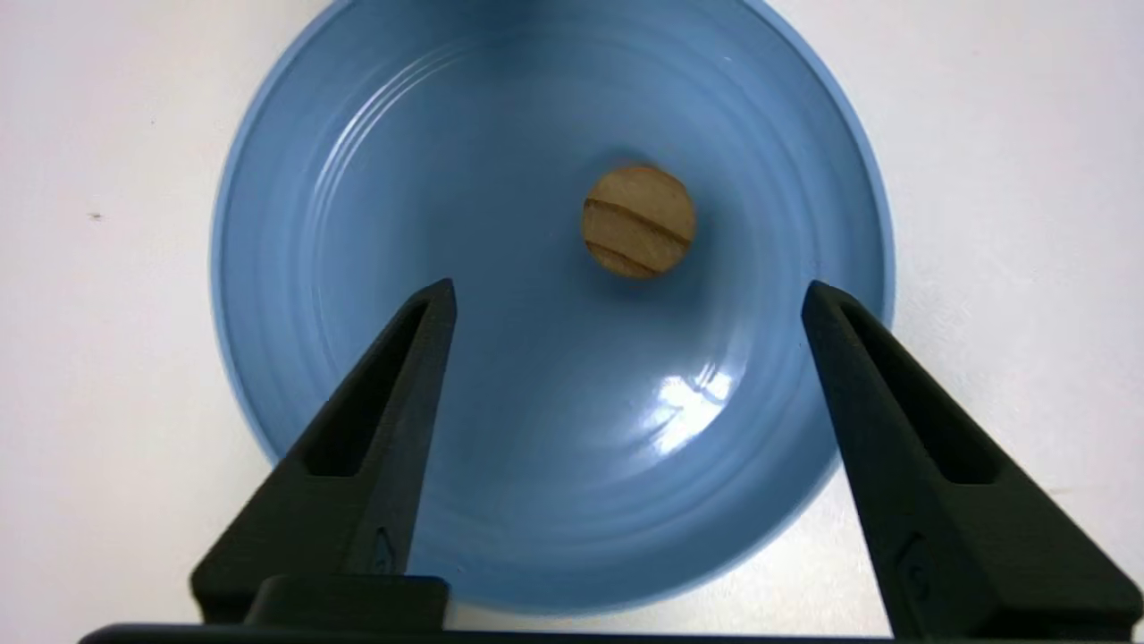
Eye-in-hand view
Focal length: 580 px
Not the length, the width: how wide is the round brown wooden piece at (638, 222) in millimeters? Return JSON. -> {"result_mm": 32}
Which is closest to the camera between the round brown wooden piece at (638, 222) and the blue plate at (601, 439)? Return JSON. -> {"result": "round brown wooden piece"}
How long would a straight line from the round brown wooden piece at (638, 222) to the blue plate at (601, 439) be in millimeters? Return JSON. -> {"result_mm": 75}
